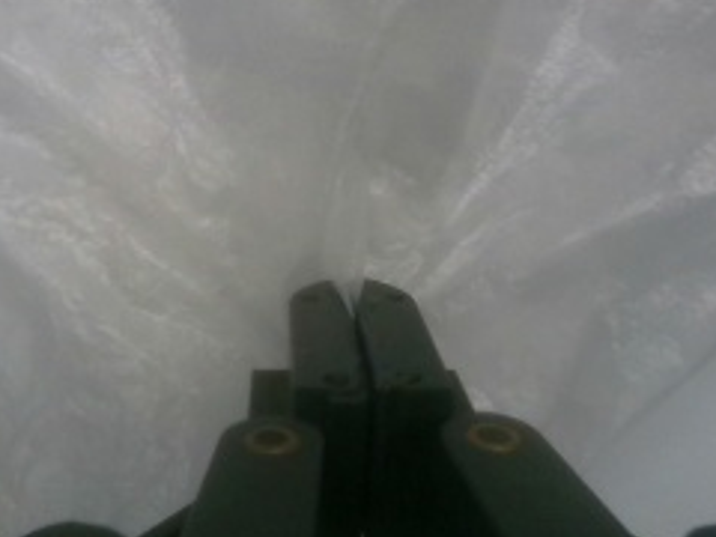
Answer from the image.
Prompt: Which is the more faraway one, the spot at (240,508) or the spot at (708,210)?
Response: the spot at (708,210)

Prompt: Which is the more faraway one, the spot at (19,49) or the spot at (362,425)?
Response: the spot at (19,49)

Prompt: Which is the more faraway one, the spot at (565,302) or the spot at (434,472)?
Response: the spot at (565,302)

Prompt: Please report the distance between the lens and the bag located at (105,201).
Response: 11.1 centimetres

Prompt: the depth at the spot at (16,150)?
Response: 11.1 centimetres

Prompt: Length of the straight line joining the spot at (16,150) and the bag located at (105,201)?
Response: 1.9 centimetres

